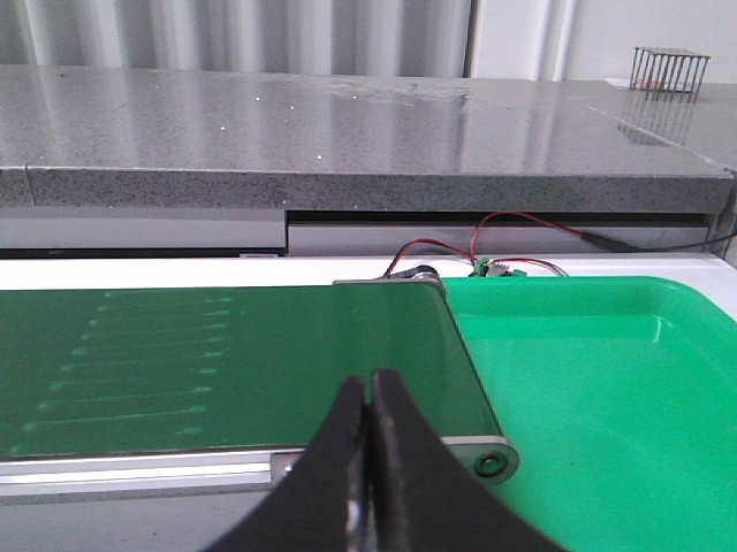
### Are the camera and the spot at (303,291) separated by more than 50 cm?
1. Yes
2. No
2

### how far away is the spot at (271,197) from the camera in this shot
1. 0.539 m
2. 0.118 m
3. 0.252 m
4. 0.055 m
1

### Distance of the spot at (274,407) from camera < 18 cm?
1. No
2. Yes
1

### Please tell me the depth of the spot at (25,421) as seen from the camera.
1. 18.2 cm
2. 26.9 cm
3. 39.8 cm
2

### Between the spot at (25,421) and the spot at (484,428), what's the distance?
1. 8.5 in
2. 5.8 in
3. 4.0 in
1

